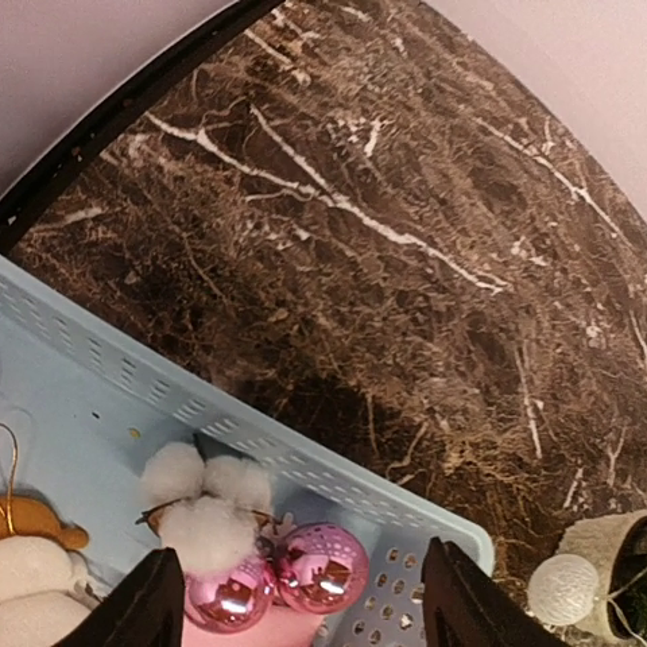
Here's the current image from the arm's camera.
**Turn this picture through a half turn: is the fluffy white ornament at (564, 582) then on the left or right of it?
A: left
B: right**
A

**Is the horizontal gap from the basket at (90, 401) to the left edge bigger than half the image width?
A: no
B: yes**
A

